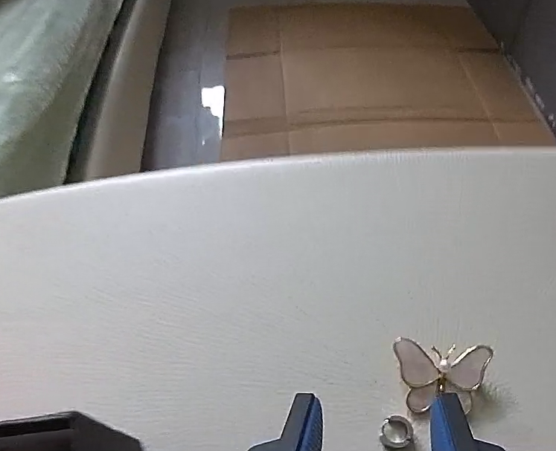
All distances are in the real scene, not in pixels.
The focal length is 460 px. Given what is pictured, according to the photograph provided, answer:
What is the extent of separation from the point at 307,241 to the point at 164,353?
3.16 inches

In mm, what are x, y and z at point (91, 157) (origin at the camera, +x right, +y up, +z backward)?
(-217, 83, -497)

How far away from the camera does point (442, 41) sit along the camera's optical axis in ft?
3.370

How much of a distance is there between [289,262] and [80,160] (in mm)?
382

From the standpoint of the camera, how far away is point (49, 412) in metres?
0.170

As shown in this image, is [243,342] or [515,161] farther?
[515,161]

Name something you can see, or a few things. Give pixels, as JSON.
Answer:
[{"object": "small silver ring", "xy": [397, 432]}]

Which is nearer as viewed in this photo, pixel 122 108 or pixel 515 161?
pixel 515 161

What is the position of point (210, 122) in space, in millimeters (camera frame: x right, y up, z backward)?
(-139, 205, -897)

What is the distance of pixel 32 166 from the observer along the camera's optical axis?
0.328 metres

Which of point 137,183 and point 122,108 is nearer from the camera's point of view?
point 137,183

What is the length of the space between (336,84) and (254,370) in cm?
85.5

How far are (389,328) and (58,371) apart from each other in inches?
5.77

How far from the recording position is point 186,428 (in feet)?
0.540

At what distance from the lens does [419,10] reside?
112.0 centimetres

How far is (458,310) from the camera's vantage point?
0.183 meters

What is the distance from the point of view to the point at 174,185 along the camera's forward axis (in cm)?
23.1

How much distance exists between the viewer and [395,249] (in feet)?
0.661
